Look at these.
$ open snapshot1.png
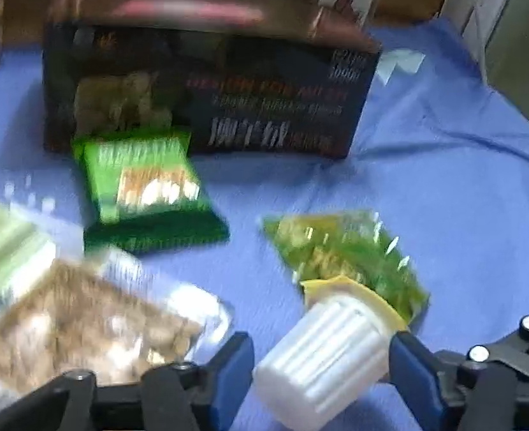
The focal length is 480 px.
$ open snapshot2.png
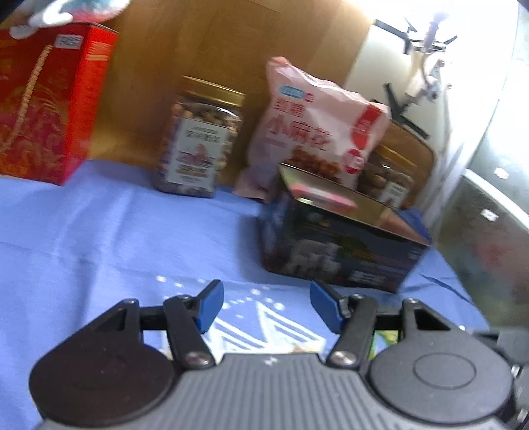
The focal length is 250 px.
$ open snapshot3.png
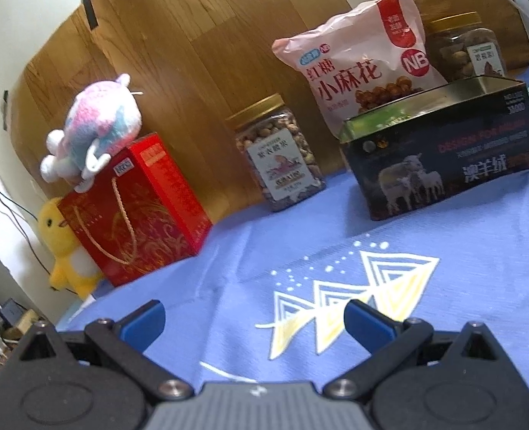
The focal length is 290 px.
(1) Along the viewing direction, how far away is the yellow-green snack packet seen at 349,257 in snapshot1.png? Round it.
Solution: The depth of the yellow-green snack packet seen at 349,257 in snapshot1.png is 24 centimeters.
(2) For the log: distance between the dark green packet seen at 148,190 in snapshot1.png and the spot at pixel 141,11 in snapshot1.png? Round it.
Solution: As the crow flies, the dark green packet seen at 148,190 in snapshot1.png to the spot at pixel 141,11 in snapshot1.png is 11 centimeters.
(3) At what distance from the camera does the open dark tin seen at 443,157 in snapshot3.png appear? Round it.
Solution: As far as I can tell, the open dark tin seen at 443,157 in snapshot3.png is 22 centimeters from the camera.
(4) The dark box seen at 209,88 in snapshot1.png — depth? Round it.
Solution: The z-distance from the camera to the dark box seen at 209,88 in snapshot1.png is 27 centimeters.
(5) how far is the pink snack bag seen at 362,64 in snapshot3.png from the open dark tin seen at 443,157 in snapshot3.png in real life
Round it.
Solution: The distance of the open dark tin seen at 443,157 in snapshot3.png from the pink snack bag seen at 362,64 in snapshot3.png is about 20 centimeters.
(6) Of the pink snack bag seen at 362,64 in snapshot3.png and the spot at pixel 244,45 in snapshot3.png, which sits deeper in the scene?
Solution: Of the two, the pink snack bag seen at 362,64 in snapshot3.png and the spot at pixel 244,45 in snapshot3.png, the farther is the spot at pixel 244,45 in snapshot3.png.
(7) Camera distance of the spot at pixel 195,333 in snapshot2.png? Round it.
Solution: The camera sees the spot at pixel 195,333 in snapshot2.png at a depth of 7 centimeters.
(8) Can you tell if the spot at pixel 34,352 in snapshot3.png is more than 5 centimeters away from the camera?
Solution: Yes.
